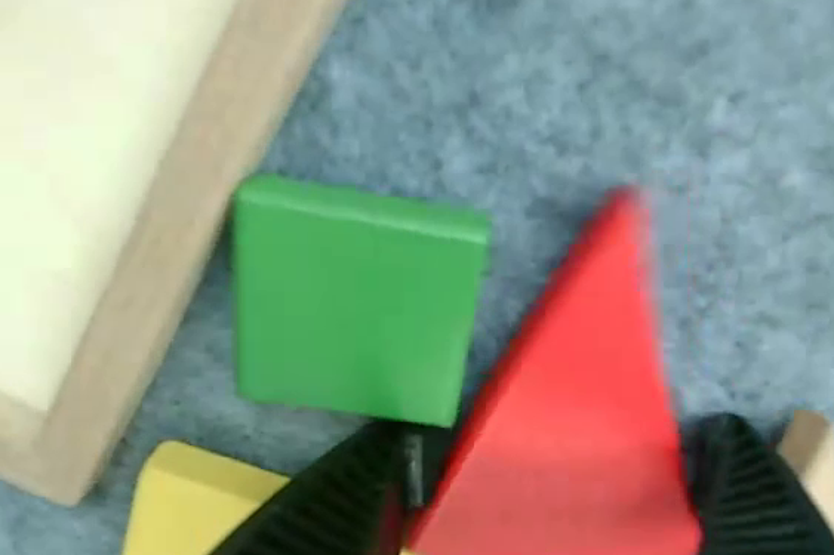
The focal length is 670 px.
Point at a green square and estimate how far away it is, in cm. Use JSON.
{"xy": [357, 283], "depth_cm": 8.9}
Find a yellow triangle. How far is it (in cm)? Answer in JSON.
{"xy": [196, 495], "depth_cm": 10.8}
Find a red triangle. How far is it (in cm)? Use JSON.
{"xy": [560, 502], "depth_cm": 10.2}
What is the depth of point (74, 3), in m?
0.08
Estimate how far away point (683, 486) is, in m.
0.10
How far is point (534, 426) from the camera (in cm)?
9.8
